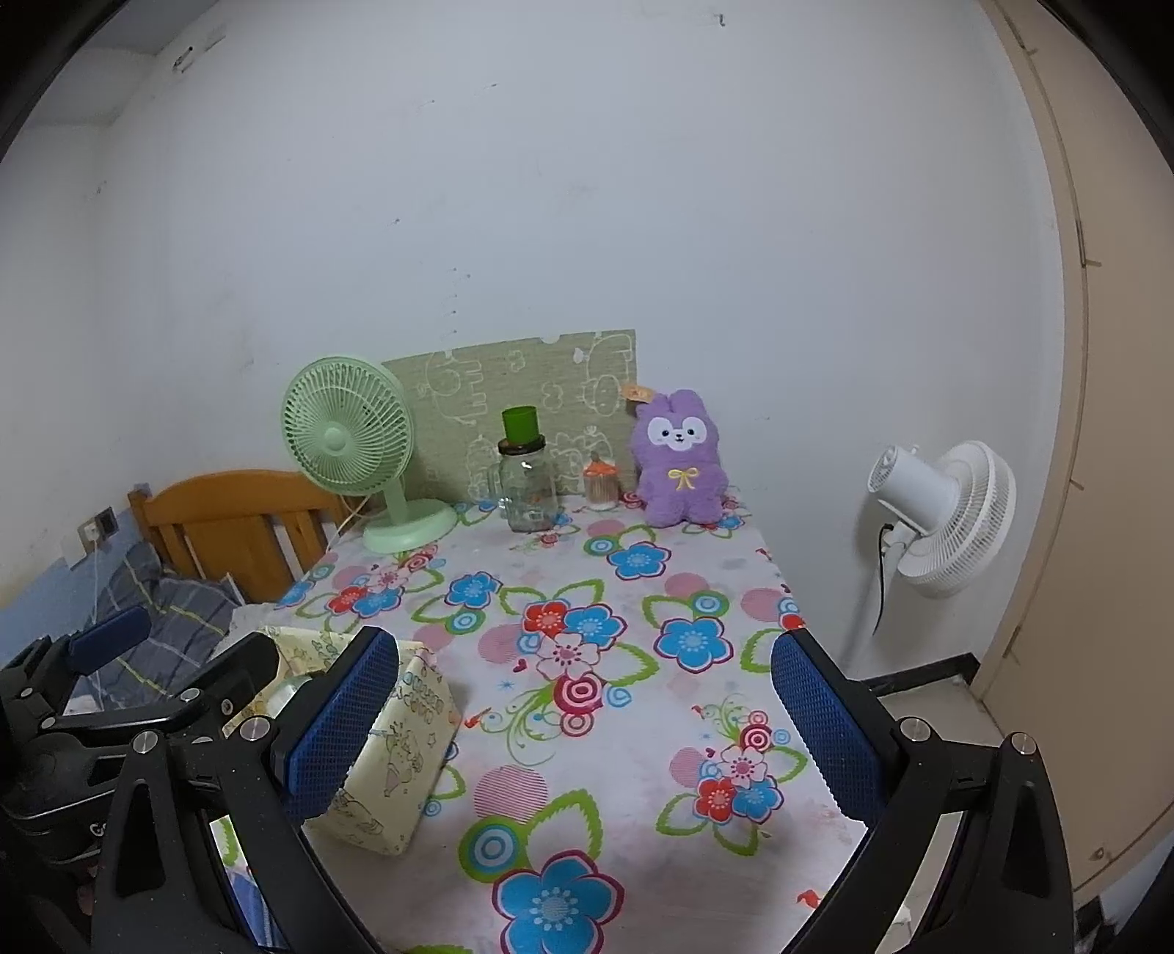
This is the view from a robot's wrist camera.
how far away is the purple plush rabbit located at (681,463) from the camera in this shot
Depth: 66 centimeters.
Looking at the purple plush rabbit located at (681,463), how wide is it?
13 centimeters wide.
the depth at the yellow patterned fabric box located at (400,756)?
It's 26 centimeters away.
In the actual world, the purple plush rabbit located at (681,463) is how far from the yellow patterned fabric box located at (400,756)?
My estimate is 54 centimeters.
